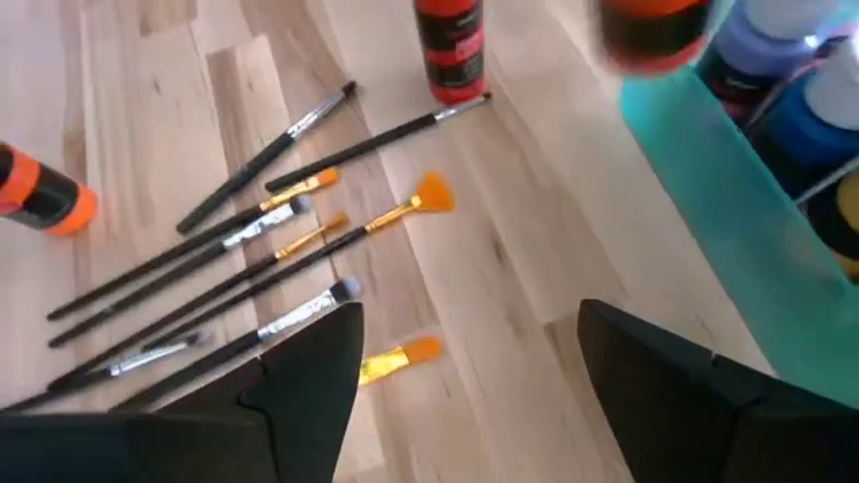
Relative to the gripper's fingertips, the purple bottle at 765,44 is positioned 4 inches right, 3 inches up and 3 inches forward.
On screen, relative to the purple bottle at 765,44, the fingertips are lower.
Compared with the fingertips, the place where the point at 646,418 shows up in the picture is lower.
